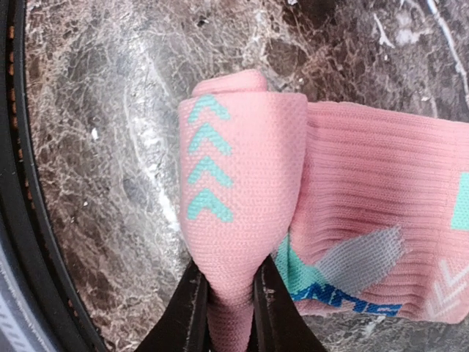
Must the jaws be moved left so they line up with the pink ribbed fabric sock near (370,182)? No
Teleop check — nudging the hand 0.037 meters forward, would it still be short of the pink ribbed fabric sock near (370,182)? No
